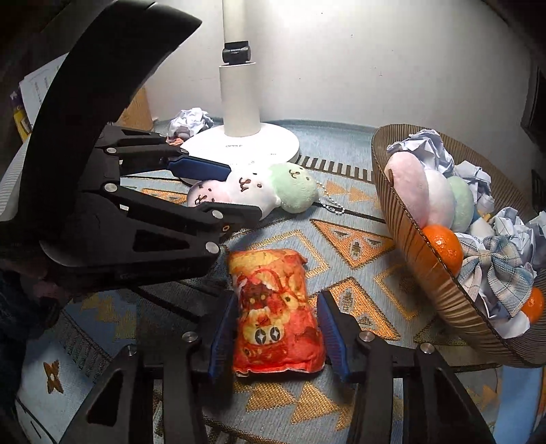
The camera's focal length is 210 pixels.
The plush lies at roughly 16 cm from the camera.
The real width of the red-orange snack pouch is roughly 4 cm.
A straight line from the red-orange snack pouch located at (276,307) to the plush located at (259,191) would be 9 cm long.
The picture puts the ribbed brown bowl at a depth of 8 cm.
